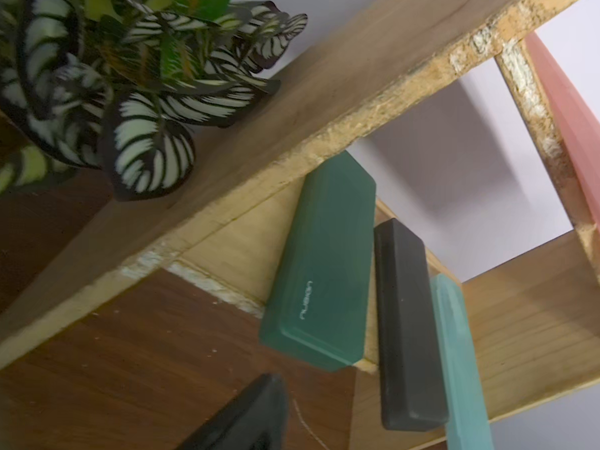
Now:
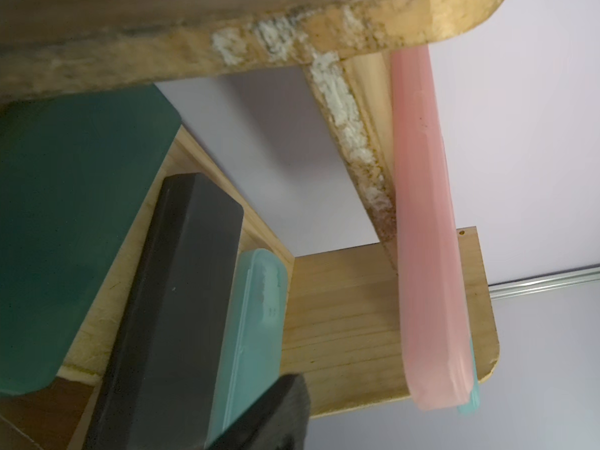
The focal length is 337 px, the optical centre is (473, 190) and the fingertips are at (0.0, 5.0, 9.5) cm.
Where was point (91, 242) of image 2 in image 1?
[357, 266]
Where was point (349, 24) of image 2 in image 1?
[522, 13]
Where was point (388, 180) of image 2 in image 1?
[556, 128]
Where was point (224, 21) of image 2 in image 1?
[455, 44]
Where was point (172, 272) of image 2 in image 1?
[398, 287]
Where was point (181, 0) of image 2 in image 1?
[426, 48]
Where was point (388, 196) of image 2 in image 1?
[558, 142]
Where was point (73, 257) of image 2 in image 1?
[351, 280]
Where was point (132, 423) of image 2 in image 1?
[406, 395]
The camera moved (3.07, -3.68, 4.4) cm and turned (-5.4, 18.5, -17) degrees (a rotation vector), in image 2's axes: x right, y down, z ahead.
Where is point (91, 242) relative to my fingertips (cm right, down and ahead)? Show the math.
Match in image 1: (357, 266)
Lens distortion: small
Without the rotation = (357, 266) rotated by (5.4, -18.5, 17) degrees = (202, 183)
Shift in x = 202 - 91 = 111 px
Pixels from centre = 202 - 473 = -271 px
Depth = (focal length * move right - pixels from centre * move ahead) / shift = (337 * 3.07 - (-271) * 4.4) / 111 = (1034.59 - (-1192.4)) / 111 = 2226.99 / 111 = 20.1 cm
Right of the camera: about -22.9 cm
Down from the camera: about 2.7 cm
From the fingertips = (right, down, depth) - fingertips = (-22.9, 2.7, 20.1) - (0.0, 5.0, 9.5) = (-22.9, -2.3, 10.6) cm
Between the fingers? no
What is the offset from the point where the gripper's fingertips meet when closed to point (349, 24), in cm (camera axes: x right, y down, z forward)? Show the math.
Match in image 1: (522, 13)
Lens distortion: small
Without the rotation = (522, 13) rotated by (5.4, -18.5, 17) degrees = (470, -18)
Shift in x = 470 - 349 = 121 px
Pixels from centre = 470 - 473 = -3 px
Depth = (focal length * move right - pixels from centre * move ahead) / shift = (337 * 3.07 - (-3) * 4.4) / 121 = (1034.59 - (-13.2)) / 121 = 1047.79 / 121 = 8.7 cm
Right of the camera: about -3.2 cm
Down from the camera: about -4.0 cm
From the fingertips = (right, down, depth) - fingertips = (-3.2, -4.0, 8.7) - (0.0, 5.0, 9.5) = (-3.2, -9.0, -0.8) cm
Between the fingers? no
